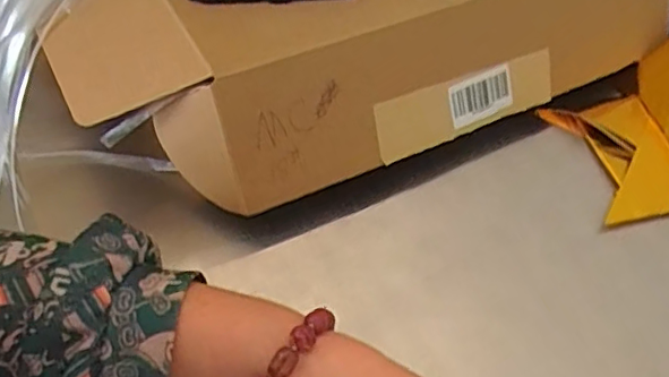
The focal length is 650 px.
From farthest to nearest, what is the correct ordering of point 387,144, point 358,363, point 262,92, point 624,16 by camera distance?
point 624,16
point 387,144
point 262,92
point 358,363

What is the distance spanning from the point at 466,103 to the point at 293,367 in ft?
0.749

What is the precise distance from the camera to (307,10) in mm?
376

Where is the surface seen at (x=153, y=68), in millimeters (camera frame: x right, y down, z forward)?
(-100, -66, 354)

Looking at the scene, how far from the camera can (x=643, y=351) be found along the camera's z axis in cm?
36.6

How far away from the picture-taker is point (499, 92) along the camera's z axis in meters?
0.432

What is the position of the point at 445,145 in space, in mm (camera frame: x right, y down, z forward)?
(72, -28, 429)

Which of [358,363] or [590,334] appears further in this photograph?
[590,334]

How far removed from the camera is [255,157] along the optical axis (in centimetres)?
36.7

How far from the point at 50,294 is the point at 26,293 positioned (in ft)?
0.045

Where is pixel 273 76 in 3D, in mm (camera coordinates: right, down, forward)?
(-34, -62, 355)

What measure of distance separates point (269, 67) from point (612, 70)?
0.267 m

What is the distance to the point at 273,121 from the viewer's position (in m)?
0.362

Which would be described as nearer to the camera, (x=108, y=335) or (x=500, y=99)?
(x=108, y=335)

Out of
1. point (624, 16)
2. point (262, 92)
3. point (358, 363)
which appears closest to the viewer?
point (358, 363)

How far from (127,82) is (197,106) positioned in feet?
0.145

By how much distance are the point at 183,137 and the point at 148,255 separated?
8.4cm

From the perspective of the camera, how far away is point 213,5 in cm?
37.8

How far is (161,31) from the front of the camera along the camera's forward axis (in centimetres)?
36.8

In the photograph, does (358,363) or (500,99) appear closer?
(358,363)

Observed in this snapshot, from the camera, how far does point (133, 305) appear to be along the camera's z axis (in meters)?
0.283

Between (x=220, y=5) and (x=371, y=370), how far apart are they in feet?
0.749

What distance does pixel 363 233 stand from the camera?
0.406 meters
